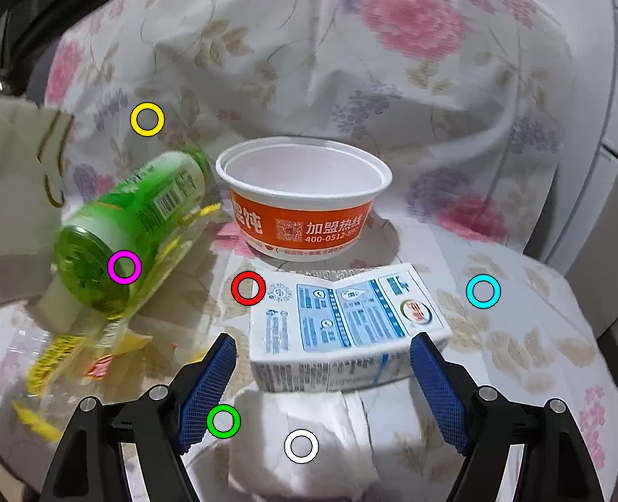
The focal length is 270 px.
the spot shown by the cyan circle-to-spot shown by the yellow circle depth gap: 1.8 in.
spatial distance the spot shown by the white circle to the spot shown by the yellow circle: 13.3 in.
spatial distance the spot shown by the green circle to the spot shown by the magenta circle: 3.9 in.
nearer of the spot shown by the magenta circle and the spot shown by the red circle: The spot shown by the magenta circle.
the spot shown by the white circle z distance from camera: 4.1 in.
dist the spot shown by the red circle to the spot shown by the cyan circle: 7.8 in.
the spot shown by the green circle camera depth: 4.8 in.
